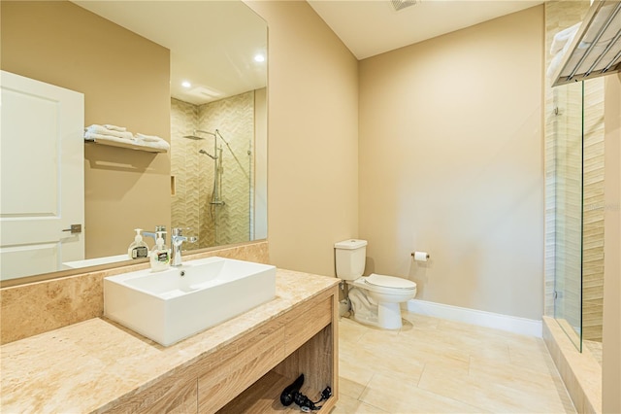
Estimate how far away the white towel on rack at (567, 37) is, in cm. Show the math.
Edges: (581, 23), (550, 54)
True size ≈ 18.9 cm
Size in the image = sqrt((581 - 550)^2 + (54 - 23)^2) = 44 px
Focal length ≈ 280 px
Depth = focal length * true size / size in the image = 280 * 18.9 / 44 = 120.3 cm
